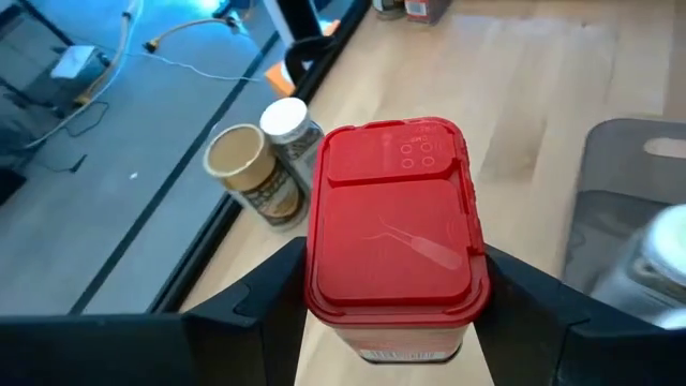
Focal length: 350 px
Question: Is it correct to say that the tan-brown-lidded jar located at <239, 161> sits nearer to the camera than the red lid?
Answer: no

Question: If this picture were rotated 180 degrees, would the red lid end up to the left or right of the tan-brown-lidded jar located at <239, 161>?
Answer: left

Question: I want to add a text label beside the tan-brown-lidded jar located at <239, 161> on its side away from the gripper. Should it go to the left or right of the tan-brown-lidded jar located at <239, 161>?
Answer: left

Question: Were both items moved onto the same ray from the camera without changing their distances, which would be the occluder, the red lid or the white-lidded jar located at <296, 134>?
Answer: the red lid

